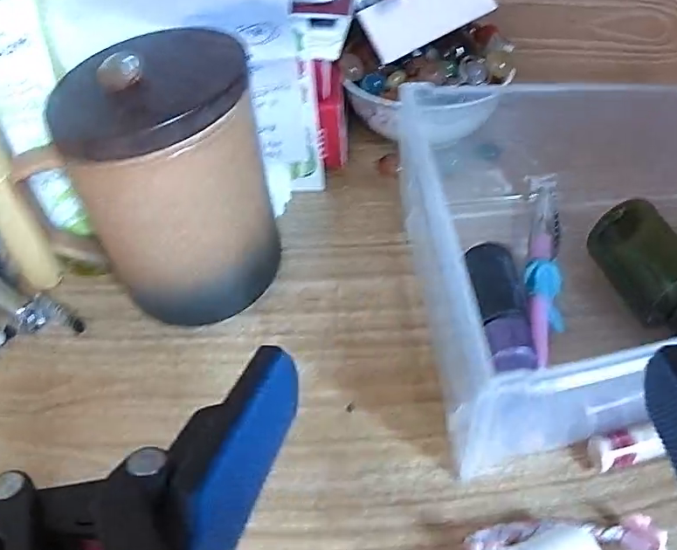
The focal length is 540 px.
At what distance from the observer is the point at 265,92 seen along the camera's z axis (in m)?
0.259

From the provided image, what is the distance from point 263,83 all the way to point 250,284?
3.85 inches

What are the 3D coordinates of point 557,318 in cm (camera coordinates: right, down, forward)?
(9.8, 2.1, 22.8)

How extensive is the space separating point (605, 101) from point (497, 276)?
0.114 metres

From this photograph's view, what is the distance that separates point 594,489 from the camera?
18.2 centimetres

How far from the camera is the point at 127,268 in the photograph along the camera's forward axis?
223 mm

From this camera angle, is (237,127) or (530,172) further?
(530,172)

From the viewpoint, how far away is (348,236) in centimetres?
28.6

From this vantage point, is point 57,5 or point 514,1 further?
point 514,1

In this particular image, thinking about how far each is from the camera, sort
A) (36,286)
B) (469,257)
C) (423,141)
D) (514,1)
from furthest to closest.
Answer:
1. (514,1)
2. (36,286)
3. (469,257)
4. (423,141)

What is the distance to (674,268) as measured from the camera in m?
0.200

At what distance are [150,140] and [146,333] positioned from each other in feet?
0.374

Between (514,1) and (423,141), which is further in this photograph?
(514,1)

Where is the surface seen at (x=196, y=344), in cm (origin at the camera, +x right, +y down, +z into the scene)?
(-6.8, 3.3, 24.8)

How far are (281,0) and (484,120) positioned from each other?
0.118 metres

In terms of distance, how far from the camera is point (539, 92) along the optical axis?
0.775 ft

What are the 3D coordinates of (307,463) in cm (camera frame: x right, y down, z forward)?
(-1.5, 7.5, 20.6)

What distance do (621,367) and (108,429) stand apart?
20.8cm

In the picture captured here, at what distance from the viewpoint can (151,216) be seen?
196 mm

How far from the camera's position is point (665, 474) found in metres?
0.179

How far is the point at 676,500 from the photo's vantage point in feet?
0.560

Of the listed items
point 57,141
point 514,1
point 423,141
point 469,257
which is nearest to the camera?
point 57,141

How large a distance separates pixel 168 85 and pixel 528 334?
0.169 m
